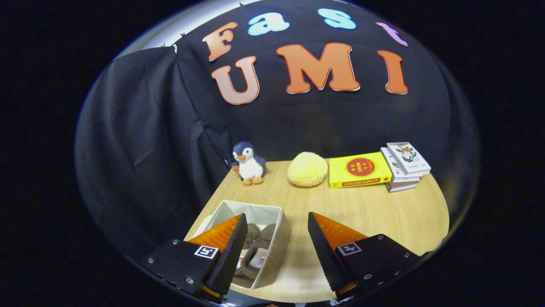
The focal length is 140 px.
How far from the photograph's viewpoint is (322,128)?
716 mm

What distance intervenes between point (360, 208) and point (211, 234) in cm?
50.9

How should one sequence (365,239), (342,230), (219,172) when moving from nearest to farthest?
(365,239) < (342,230) < (219,172)

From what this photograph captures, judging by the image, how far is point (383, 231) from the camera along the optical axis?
0.998 feet

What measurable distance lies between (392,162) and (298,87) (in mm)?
615

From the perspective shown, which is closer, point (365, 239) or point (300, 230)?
point (365, 239)

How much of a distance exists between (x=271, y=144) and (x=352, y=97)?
586 millimetres

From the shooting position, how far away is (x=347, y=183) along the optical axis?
511 millimetres

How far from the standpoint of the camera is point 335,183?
0.528 metres

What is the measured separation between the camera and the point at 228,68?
24.51 inches

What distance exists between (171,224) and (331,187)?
3.284 feet

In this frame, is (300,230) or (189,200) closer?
(300,230)

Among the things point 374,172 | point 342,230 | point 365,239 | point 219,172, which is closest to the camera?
point 365,239

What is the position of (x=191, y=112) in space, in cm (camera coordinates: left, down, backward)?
(62.9, -39.4, -83.3)

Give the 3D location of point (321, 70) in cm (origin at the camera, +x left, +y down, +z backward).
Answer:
(-21.1, -48.2, -51.6)

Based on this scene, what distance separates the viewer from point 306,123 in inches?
28.66

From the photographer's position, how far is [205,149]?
3.169ft

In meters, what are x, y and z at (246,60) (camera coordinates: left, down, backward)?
(0.169, -0.618, -0.569)

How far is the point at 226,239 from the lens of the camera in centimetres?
9.0

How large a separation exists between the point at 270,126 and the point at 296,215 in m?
0.587

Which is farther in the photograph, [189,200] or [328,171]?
[189,200]

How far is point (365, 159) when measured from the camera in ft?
1.852

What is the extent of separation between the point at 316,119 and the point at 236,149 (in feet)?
1.457
